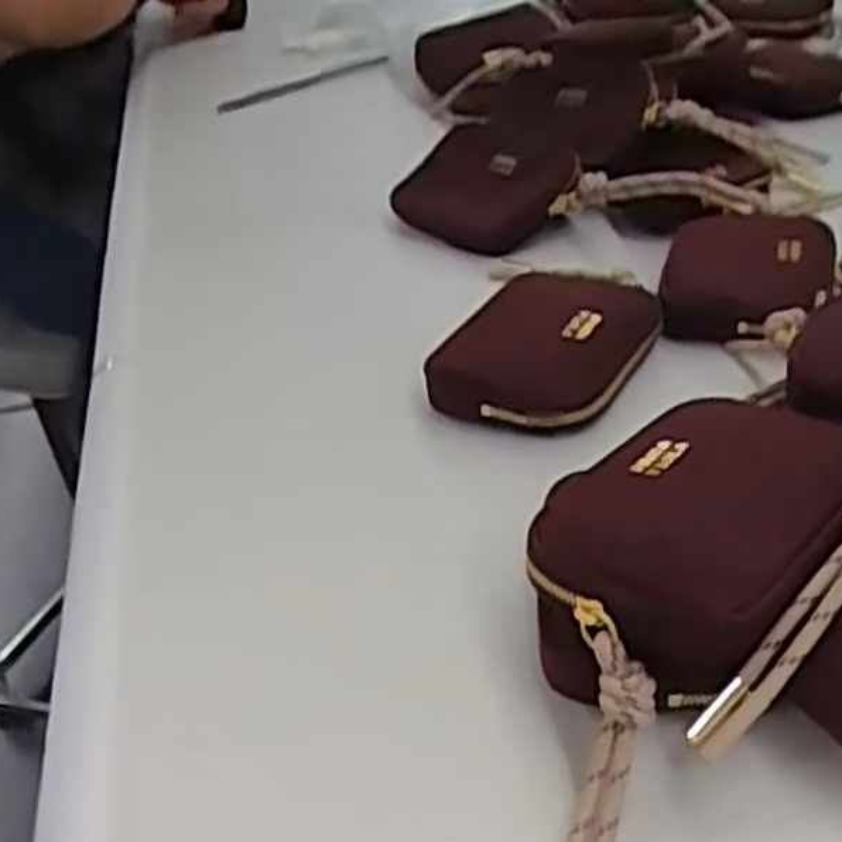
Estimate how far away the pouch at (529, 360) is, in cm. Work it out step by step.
Edges: (432, 351), (649, 351)
Actual size ≈ 10.0 cm
Size in the image = 649 - 432 = 217 px
Focal length ≈ 1120 px
Depth = focal length · actual size / size in the image = 1120 · 10.0 / 217 = 51.6 cm
